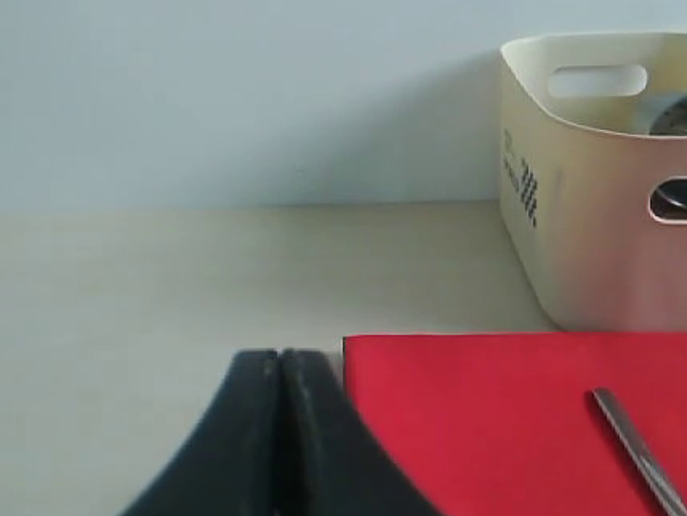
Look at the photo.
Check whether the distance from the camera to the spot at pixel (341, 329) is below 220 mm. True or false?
False.
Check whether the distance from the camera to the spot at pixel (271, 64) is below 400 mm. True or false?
False.
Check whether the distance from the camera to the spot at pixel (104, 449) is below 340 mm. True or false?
False.
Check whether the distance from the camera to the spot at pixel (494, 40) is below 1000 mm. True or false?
True.
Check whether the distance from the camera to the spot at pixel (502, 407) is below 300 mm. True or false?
False.
